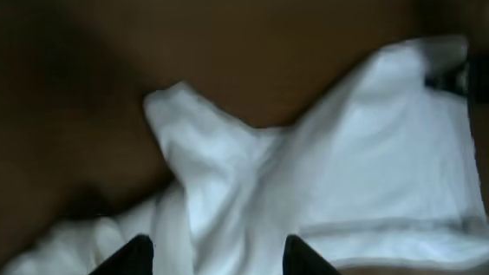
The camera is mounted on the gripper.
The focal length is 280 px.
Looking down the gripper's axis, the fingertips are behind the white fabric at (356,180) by 22.9 centimeters.
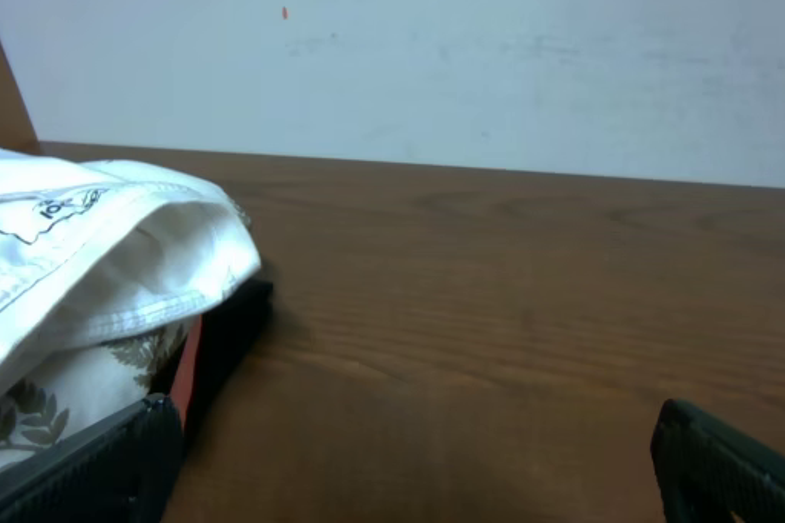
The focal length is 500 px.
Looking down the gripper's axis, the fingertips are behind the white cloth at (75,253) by 8.5 centimeters.
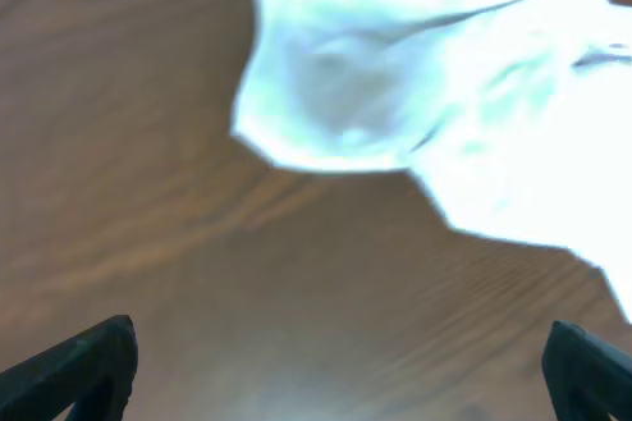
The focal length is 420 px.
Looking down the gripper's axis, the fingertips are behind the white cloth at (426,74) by 23.1 centimeters.
